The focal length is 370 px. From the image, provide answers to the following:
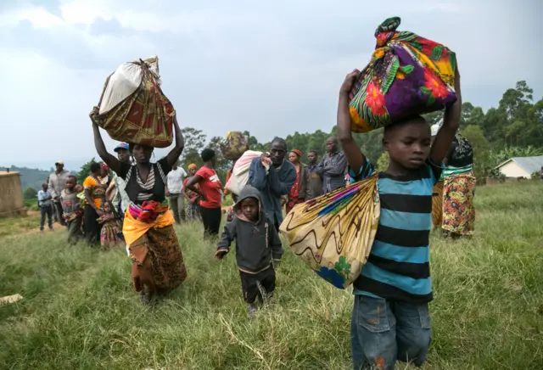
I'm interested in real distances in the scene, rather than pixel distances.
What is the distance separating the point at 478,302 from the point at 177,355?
2.34m

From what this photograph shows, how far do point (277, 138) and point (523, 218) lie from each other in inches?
160

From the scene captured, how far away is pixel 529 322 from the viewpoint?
2.55 meters

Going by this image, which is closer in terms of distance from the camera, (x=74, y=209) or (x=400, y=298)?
(x=400, y=298)

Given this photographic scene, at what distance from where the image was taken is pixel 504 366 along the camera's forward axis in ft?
6.95

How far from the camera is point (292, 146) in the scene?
53.4m

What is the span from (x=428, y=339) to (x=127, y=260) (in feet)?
12.8

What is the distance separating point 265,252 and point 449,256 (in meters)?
1.90

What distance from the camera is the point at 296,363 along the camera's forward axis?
2375 millimetres

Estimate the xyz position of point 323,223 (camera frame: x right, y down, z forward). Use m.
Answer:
(0.26, 0.19, 1.83)

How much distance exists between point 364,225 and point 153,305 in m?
2.68

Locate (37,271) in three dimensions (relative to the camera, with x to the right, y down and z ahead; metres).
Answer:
(-3.31, 1.22, 5.24)

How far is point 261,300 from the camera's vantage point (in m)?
3.66

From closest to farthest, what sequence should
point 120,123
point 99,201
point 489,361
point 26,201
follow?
point 489,361
point 120,123
point 99,201
point 26,201

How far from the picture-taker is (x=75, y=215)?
699 cm

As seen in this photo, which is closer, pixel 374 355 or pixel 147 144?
pixel 374 355

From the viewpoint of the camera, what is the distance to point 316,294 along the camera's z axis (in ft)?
10.7

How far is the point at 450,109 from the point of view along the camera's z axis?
1.78 meters

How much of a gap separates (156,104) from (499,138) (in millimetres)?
45599

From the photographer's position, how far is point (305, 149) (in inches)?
1993

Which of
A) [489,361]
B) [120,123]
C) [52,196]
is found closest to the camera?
[489,361]

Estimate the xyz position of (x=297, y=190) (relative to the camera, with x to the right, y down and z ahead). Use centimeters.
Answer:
(51, 11, 723)

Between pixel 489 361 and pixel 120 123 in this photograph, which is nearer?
pixel 489 361
